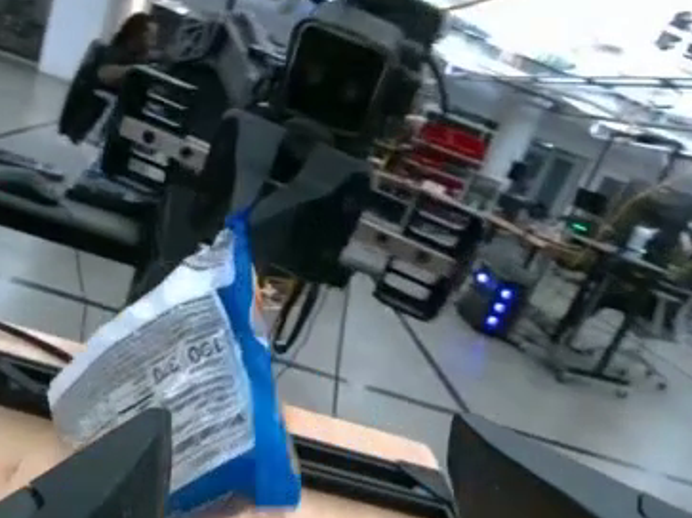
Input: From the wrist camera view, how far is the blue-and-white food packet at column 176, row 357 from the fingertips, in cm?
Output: I'd put it at 6.5 centimeters.
